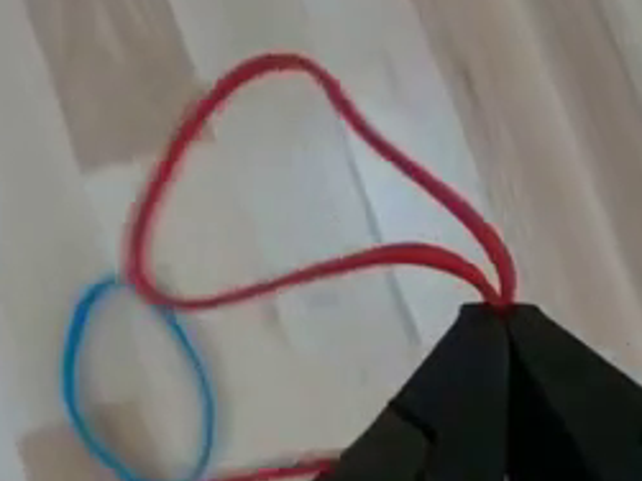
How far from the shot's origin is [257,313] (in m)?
0.291

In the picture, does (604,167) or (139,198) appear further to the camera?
(604,167)

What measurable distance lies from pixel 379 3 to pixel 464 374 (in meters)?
0.253

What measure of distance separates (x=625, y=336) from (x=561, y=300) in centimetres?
3.0

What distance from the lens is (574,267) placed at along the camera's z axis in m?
0.311

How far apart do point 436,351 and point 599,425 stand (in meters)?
0.023

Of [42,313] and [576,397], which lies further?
[42,313]

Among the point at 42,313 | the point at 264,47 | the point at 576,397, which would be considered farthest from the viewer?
the point at 264,47

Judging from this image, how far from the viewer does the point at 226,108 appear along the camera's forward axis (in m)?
0.298

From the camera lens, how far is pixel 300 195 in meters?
0.298

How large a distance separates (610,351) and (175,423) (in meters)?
0.161

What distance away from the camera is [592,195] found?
31.5 centimetres

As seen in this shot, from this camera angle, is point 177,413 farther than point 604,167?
No

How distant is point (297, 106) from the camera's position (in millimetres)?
302

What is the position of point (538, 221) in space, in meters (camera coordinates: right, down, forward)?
(0.084, -0.007, 0.311)

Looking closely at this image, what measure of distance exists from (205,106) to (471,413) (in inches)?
9.39

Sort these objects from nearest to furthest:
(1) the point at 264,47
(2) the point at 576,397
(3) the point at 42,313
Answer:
(2) the point at 576,397 → (3) the point at 42,313 → (1) the point at 264,47

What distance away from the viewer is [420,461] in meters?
0.064

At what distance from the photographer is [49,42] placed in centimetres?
29.1

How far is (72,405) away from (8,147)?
87 millimetres

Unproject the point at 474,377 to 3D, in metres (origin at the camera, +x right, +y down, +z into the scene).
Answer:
(0.015, 0.013, 0.080)

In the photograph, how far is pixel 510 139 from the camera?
0.313 meters

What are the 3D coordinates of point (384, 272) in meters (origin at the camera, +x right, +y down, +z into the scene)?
(0.024, 0.011, 0.299)
